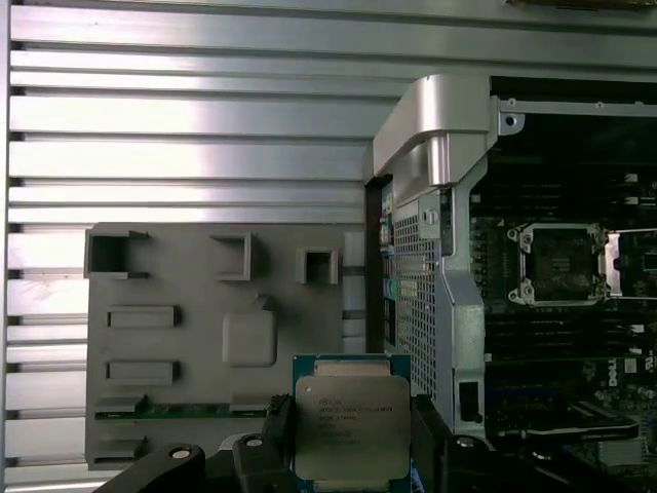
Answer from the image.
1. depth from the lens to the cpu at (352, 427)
Roughly 150 mm.
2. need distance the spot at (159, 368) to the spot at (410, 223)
The distance is about 236 mm.
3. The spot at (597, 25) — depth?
Estimated at 402 mm.
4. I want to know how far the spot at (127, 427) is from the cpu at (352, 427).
278 mm
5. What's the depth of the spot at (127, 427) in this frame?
Roughly 344 mm.
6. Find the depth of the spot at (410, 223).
Depth: 281 mm.
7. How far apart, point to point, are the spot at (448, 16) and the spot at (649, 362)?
Best guess: 378 mm.
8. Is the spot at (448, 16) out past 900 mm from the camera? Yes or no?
No.
